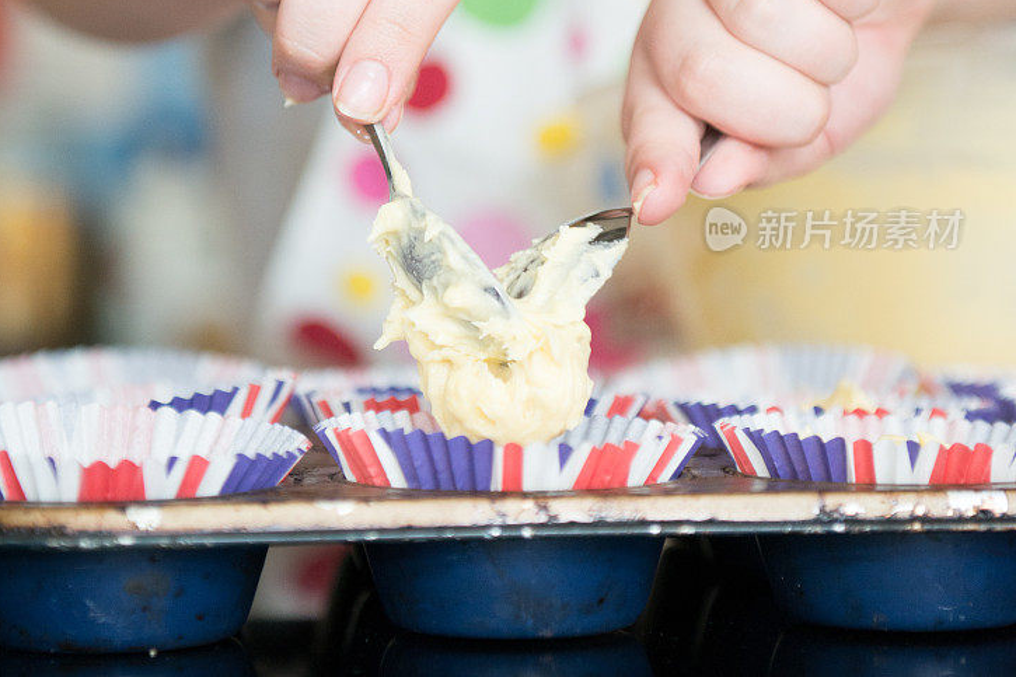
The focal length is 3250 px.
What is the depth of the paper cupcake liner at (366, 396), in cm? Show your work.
Edges: (293, 399), (419, 383)
Physical size ~ 3.0 cm
Size in pixels = sqrt((419 - 293)**2 + (399 - 383)**2) = 127 px
Depth = focal length * physical size / size in pixels = 3250 * 3.0 / 127 = 76.8 cm
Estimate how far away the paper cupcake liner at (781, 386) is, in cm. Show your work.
Edges: (606, 388), (918, 372)
Physical size ~ 8.4 cm
Size in pixels = sqrt((918 - 606)**2 + (388 - 372)**2) = 312 px
Depth = focal length * physical size / size in pixels = 3250 * 8.4 / 312 = 87.5 cm
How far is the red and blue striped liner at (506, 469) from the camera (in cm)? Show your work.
Edges: (322, 442), (697, 447)
Physical size ~ 7.8 cm
Size in pixels = sqrt((697 - 322)**2 + (447 - 442)**2) = 375 px
Depth = focal length * physical size / size in pixels = 3250 * 7.8 / 375 = 67.6 cm
